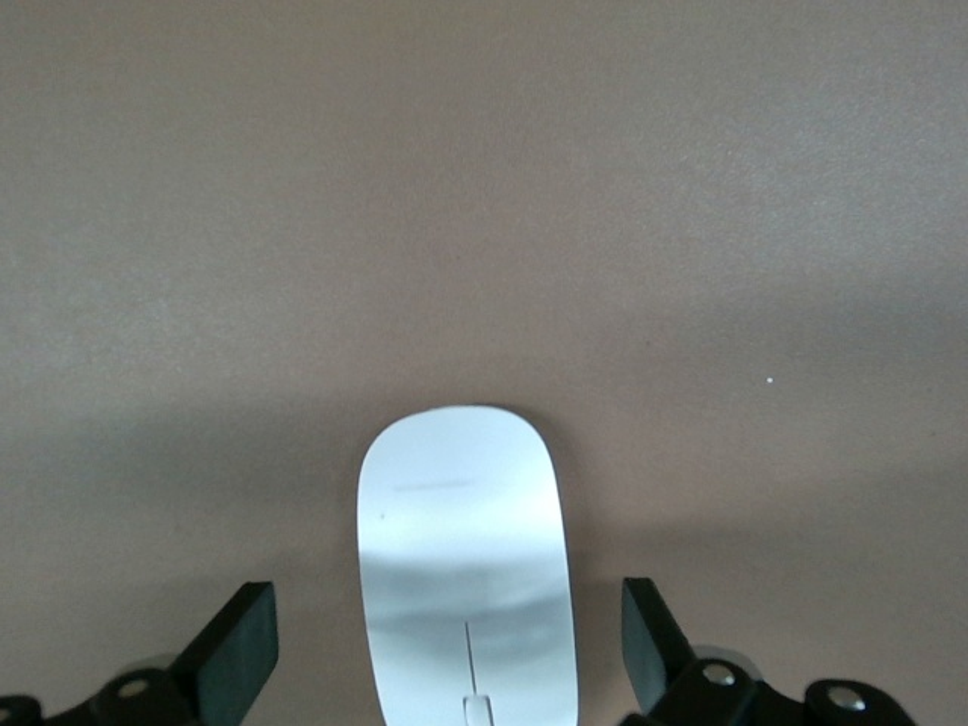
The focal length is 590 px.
* **up/down move to align with the mouse at column 460, row 531 (tool frame):** up: 1.7 cm
* **the mouse at column 460, row 531 z distance from camera:** 16.4 cm
